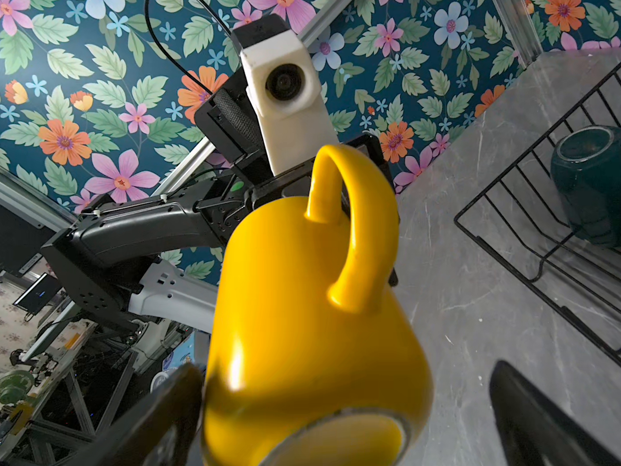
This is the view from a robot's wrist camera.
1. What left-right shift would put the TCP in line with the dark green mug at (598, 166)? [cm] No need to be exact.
25 centimeters right
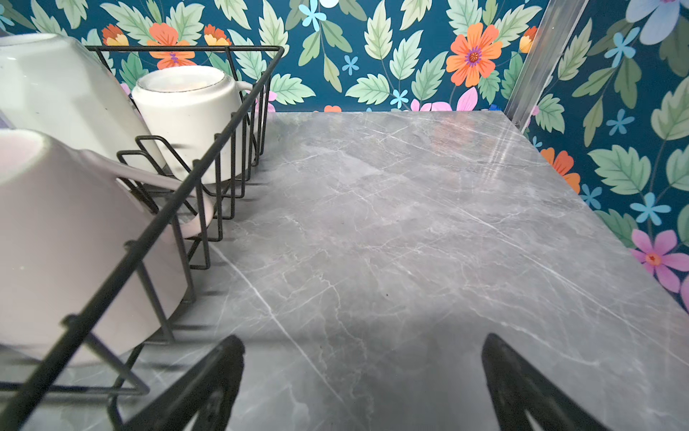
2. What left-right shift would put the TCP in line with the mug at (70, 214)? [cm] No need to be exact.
13 centimeters left
